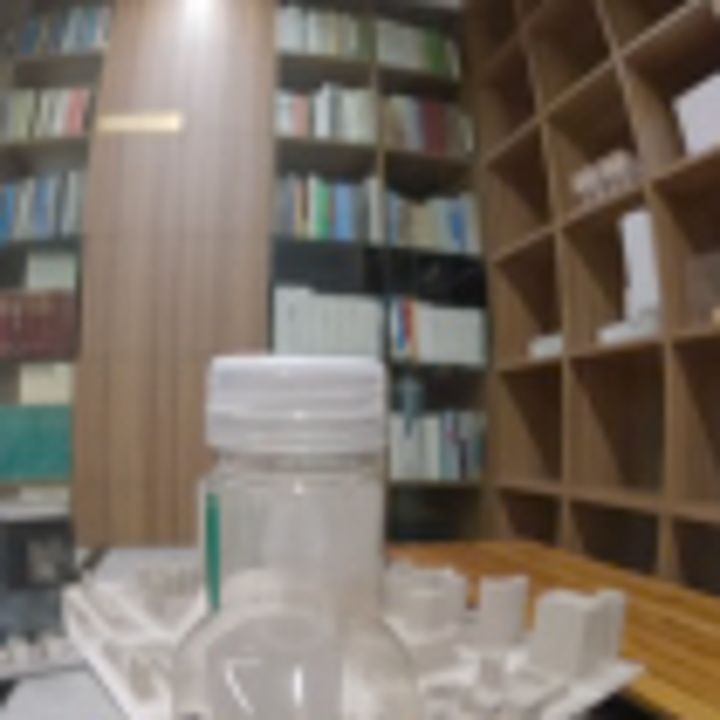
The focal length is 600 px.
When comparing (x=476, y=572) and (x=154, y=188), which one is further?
(x=154, y=188)

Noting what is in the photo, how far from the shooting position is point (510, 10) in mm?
2714

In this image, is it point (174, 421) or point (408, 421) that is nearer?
point (174, 421)

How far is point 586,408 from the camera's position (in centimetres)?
208.7

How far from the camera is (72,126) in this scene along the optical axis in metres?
2.24

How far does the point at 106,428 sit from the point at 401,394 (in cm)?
143.4

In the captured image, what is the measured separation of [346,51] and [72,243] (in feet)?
5.07

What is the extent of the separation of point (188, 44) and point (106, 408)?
5.624 feet

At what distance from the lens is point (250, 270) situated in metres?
2.36

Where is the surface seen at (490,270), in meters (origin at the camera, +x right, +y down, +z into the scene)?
(0.587, -0.417, 2.655)

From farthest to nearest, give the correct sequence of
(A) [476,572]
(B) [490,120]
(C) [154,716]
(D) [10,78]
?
(B) [490,120], (D) [10,78], (A) [476,572], (C) [154,716]

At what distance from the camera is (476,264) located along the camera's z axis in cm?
276.3

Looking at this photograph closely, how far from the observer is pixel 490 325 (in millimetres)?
2660

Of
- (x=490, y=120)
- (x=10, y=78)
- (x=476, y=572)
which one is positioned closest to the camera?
(x=476, y=572)

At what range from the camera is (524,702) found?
1.687 ft

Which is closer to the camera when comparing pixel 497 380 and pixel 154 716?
pixel 154 716

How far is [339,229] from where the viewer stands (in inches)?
99.03

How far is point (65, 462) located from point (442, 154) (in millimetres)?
2112

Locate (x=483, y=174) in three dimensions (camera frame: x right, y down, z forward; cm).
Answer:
(58.6, -88.9, 270.0)

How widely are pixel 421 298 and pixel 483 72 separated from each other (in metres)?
1.21

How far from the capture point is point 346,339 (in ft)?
8.05

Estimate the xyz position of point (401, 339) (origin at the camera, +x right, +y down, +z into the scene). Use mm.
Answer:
(173, -92, 2521)

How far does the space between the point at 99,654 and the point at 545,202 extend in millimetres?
2716
